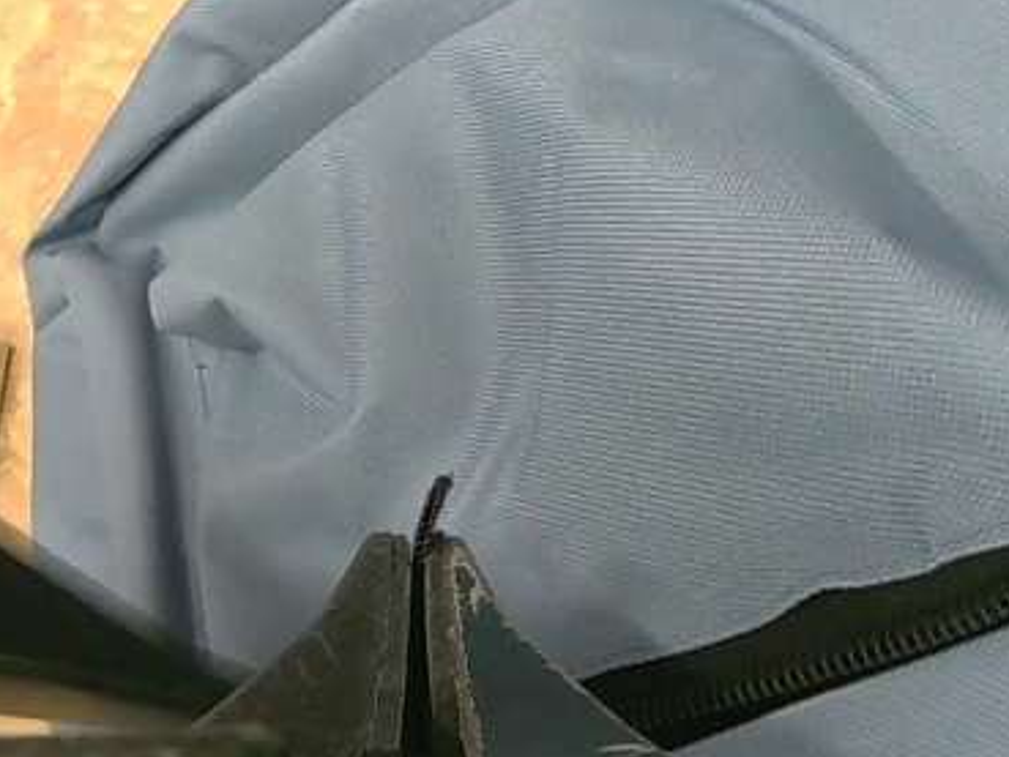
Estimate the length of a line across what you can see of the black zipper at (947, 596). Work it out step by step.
Actual size ≈ 1.3 cm
Opposite edges: (937, 566), (964, 640)
Size in pixels = √((964 − 937)² + (640 − 566)²) = 79 px
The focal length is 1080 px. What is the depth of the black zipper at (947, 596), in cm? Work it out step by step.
Depth = focal length × actual size / size in pixels = 1080 × 1.3 / 79 = 17.8 cm
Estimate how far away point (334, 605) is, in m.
0.114
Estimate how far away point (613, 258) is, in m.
0.207
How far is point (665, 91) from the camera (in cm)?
21.3
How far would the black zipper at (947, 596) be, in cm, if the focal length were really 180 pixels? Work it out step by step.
Depth = focal length × actual size / size in pixels = 180 × 1.3 / 79 = 3.0 cm
